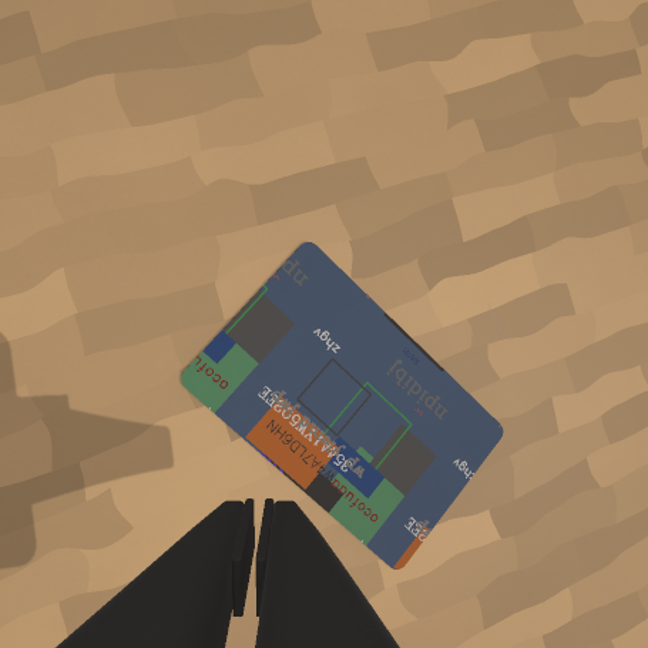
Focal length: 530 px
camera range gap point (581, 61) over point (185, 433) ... 3 cm
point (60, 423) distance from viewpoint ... 14 cm
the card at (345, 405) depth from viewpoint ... 15 cm
